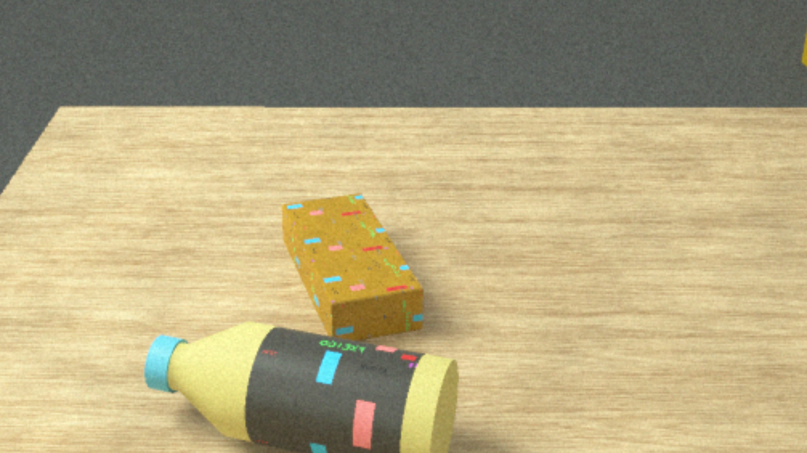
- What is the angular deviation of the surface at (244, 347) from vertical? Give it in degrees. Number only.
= 71
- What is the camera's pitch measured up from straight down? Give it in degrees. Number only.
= 61
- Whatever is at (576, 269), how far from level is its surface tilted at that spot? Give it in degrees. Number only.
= 0
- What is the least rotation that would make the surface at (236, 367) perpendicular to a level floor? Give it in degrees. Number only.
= 50
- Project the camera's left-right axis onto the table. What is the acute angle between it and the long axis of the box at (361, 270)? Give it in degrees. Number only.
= 71
